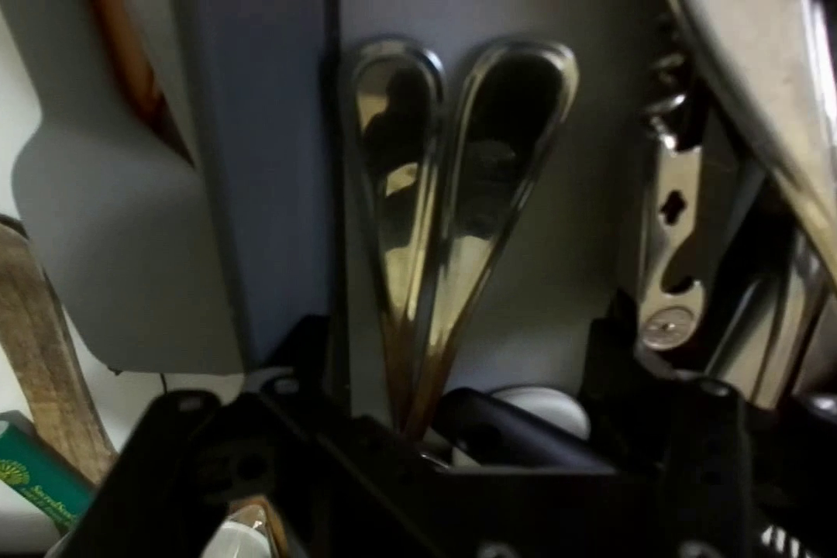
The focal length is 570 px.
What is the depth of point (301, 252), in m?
0.14
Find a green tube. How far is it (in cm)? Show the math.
Pixel: (2, 448)
Endpoints: (12, 489), (44, 448)
Apparent size = √((44 - 12)² + (489 - 448)²) = 52 px
Actual size ≈ 2.1 cm
Depth = focal length · actual size / apparent size = 570 · 2.1 / 52 = 23.0 cm
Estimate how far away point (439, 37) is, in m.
0.13
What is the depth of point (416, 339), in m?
0.17
